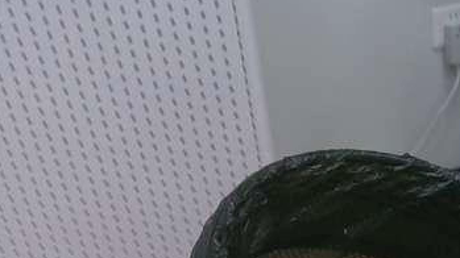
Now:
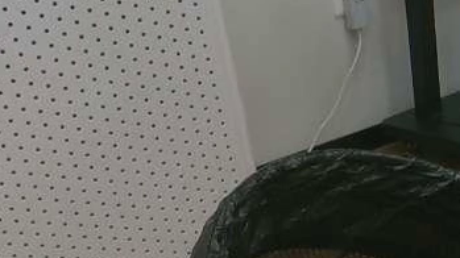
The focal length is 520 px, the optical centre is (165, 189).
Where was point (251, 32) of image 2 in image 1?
[334, 61]
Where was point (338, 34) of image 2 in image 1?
[433, 68]
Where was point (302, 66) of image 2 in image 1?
[387, 99]
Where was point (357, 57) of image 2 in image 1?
[453, 94]
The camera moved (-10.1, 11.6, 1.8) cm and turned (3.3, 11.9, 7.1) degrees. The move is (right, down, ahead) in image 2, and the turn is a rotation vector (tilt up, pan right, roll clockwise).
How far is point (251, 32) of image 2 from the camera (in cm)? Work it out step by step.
Match in image 1: (334, 61)
Lens distortion: small
Corrected for the turn = (334, 61) rotated by (-3.3, -11.9, -7.1) degrees = (205, 85)
Disparity in y = 85 - 32 = 53 px
Pixels from centre = 85 - 189 = -104 px
Depth = (focal length · move down - pixels from centre · move ahead) / disparity = (520 · 11.6 - (-104) · 1.8) / 53 = (6032 - (-187.2)) / 53 = 6219.2 / 53 = 117.3 cm
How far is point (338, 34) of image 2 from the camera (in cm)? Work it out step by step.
Match in image 1: (433, 68)
Lens distortion: small
Corrected for the turn = (433, 68) rotated by (-3.3, -11.9, -7.1) degrees = (292, 84)
Disparity in y = 84 - 34 = 50 px
Pixels from centre = 84 - 189 = -105 px
Depth = (focal length · move down - pixels from centre · move ahead) / disparity = (520 · 11.6 - (-105) · 1.8) / 50 = (6032 - (-189)) / 50 = 6221 / 50 = 124.4 cm
